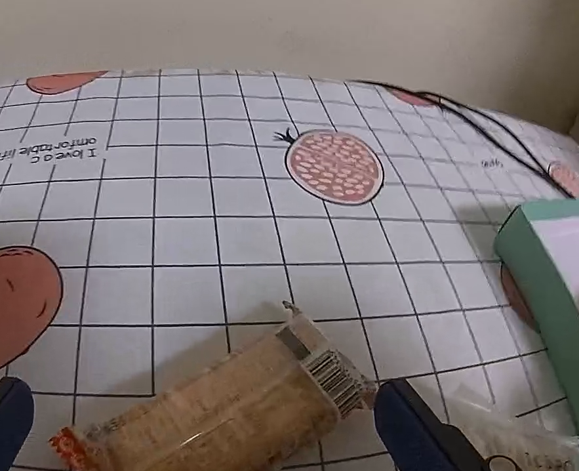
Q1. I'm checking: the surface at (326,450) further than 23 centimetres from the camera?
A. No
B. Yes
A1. A.

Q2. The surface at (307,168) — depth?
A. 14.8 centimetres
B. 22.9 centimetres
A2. B.

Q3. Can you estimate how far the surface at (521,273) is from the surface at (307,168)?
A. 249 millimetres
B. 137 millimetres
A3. B.

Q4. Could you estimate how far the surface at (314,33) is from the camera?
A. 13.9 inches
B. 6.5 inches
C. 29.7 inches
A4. A.

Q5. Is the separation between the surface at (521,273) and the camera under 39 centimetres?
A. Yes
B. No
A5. A.

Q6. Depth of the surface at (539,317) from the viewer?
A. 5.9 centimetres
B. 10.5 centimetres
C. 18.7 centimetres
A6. C.

